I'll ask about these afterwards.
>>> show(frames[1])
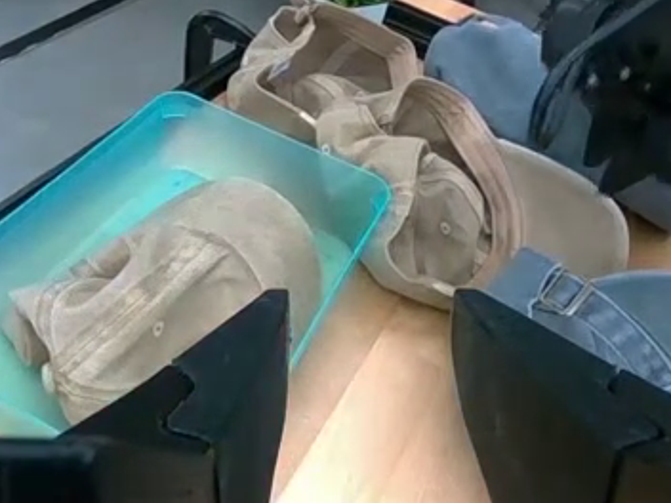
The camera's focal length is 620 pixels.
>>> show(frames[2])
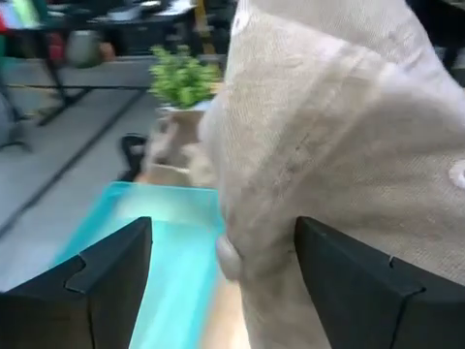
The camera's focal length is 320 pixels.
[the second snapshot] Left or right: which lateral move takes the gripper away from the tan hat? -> left
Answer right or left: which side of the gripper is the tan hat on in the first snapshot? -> left
